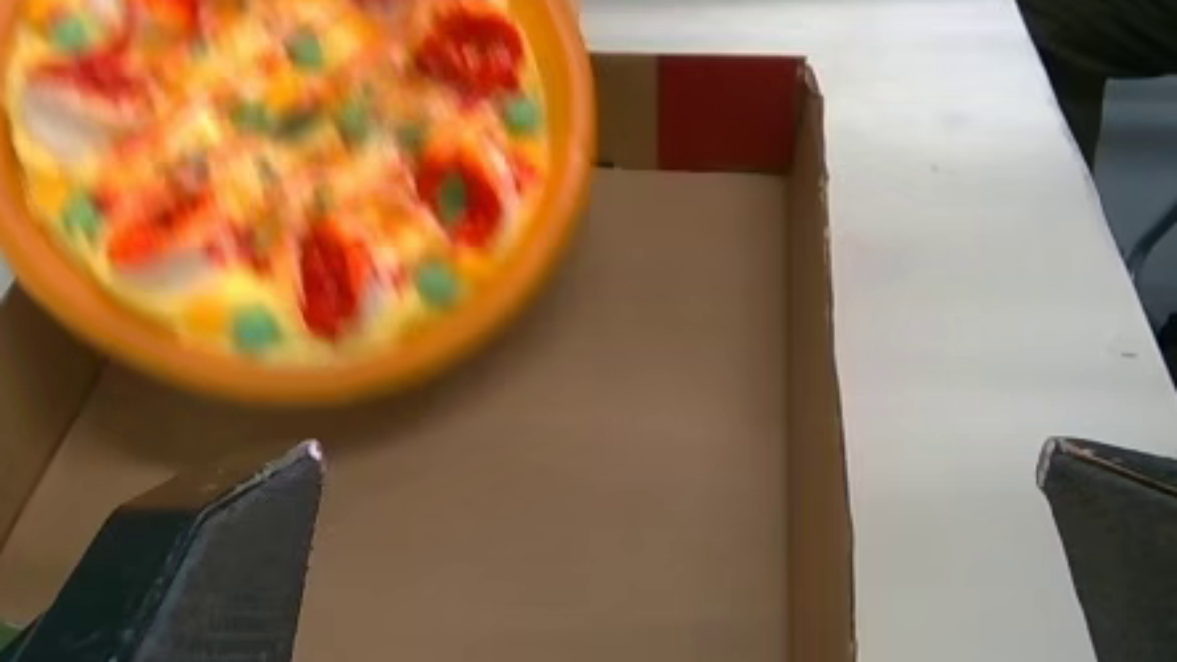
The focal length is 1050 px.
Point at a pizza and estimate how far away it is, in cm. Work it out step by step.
Location: (280, 115)
Opposite edges: (24, 192), (525, 39)
Apparent size = √((525 - 24)² + (192 - 39)²) = 524 px
Actual size ≈ 13.9 cm
Distance = focal length · actual size / apparent size = 1050 · 13.9 / 524 = 27.9 cm
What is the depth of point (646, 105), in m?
0.345
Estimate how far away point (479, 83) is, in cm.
29.6
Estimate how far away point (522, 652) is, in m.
0.244
